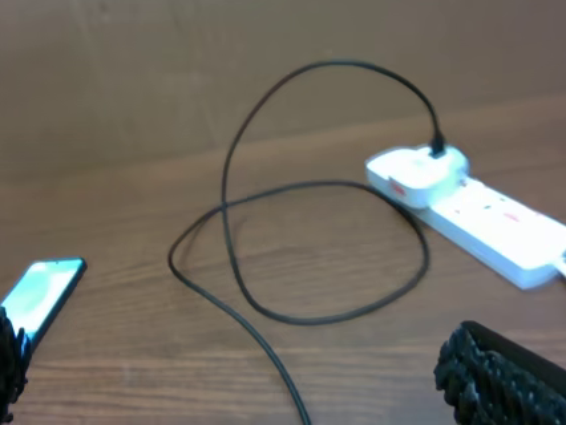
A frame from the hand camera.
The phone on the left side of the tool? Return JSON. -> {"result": true}
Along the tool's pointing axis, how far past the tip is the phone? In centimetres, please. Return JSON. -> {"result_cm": 28.8}
